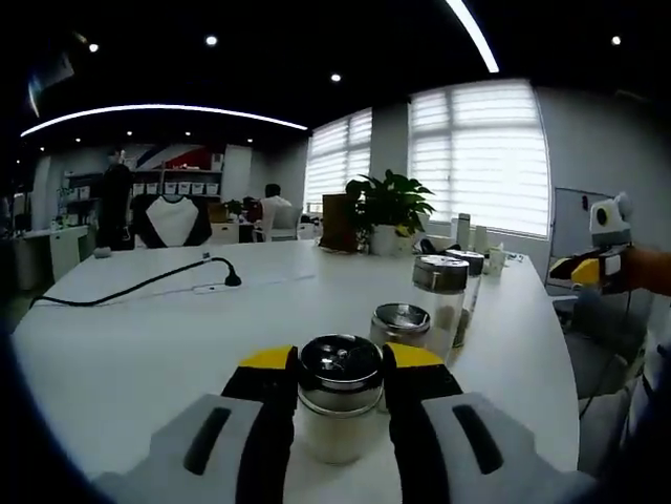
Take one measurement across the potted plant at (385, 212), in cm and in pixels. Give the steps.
True size ≈ 32.7 cm
Opposite edges: (352, 220), (428, 204)
Size in pixels = √((428 − 352)² + (220 − 204)²) = 78 px
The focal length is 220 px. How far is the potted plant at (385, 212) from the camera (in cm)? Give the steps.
Distance = focal length × true size ÷ size in pixels = 220 × 32.7 ÷ 78 = 92.2 cm
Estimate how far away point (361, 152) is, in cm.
317.8
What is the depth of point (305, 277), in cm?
52.9
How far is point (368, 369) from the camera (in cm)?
9.0
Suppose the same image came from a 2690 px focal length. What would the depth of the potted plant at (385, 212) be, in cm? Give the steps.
Distance = focal length × true size ÷ size in pixels = 2690 × 32.7 ÷ 78 = 1127.7 cm
